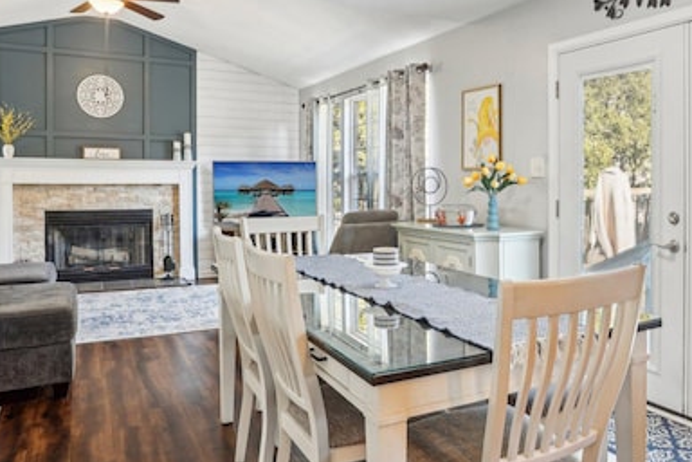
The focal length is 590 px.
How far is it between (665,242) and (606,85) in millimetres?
945

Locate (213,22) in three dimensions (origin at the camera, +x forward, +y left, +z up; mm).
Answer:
(6506, 1415, 2268)

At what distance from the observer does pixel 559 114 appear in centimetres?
350

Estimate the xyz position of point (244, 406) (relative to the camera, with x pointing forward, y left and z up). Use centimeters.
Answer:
(263, 42, -74)

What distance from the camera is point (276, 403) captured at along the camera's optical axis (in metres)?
2.27

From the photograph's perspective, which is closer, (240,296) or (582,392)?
(582,392)

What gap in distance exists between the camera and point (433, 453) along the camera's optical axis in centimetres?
165

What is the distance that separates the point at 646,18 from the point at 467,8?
141cm

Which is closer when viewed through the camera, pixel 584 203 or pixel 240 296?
pixel 240 296

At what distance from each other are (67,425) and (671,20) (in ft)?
11.9

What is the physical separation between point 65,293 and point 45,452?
1.23 meters

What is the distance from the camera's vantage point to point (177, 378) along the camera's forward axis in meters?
3.84

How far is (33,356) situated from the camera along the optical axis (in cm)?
347

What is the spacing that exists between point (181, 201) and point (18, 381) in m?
4.46

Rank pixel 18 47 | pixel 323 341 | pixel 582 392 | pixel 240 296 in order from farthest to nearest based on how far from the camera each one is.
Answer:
pixel 18 47 > pixel 240 296 > pixel 323 341 > pixel 582 392

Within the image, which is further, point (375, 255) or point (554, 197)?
point (554, 197)

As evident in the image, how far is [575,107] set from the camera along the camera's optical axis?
11.1 feet

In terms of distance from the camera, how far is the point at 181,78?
782cm

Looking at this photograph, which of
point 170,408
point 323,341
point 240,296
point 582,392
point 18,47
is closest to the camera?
point 582,392

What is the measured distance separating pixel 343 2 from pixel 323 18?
55.7 inches

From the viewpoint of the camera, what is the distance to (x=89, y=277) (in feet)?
24.8

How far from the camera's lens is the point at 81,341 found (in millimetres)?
4797

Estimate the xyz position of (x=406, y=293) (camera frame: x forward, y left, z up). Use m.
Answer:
(2.30, -0.24, -0.24)
